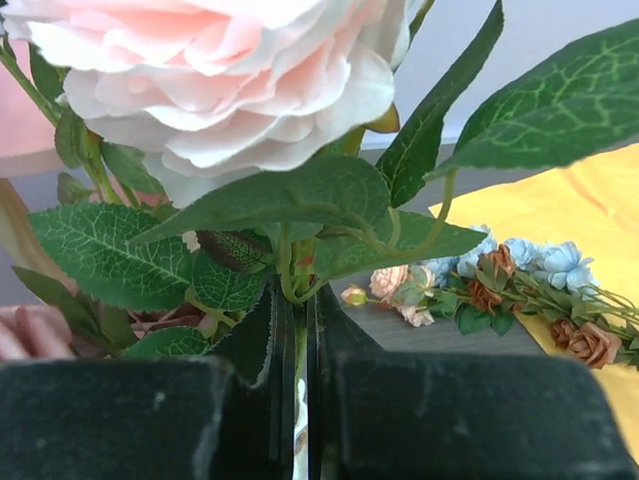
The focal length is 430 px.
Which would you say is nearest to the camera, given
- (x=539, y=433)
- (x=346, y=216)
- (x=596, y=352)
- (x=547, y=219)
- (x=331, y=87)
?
(x=539, y=433)

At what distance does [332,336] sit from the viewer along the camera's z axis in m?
0.092

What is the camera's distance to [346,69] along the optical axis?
7.6 centimetres

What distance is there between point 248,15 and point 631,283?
70.8cm

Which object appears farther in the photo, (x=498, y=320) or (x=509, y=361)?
(x=498, y=320)

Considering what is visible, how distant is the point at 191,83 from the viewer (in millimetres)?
70

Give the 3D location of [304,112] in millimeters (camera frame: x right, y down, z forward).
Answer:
(-3, -22, 74)

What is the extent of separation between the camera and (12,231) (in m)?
0.299

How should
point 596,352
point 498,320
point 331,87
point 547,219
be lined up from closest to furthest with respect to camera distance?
point 331,87
point 596,352
point 498,320
point 547,219

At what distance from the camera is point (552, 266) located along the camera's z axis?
542 millimetres

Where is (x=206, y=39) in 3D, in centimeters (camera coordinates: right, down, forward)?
(-1.8, -3.2, 6.8)

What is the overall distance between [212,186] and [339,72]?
0.116 feet

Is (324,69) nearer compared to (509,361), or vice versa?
(509,361)

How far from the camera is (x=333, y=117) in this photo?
0.080 meters

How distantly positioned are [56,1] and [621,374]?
637 mm

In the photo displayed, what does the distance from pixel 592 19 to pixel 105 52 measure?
0.886 m

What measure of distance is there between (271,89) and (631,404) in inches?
23.48

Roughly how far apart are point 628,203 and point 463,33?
0.388 m

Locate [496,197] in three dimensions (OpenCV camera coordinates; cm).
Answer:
(29.7, -7.1, 72.9)

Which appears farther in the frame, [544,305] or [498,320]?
[498,320]

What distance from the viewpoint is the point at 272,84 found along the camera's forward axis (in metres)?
0.073

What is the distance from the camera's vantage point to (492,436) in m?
0.031

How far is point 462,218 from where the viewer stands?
0.695 m
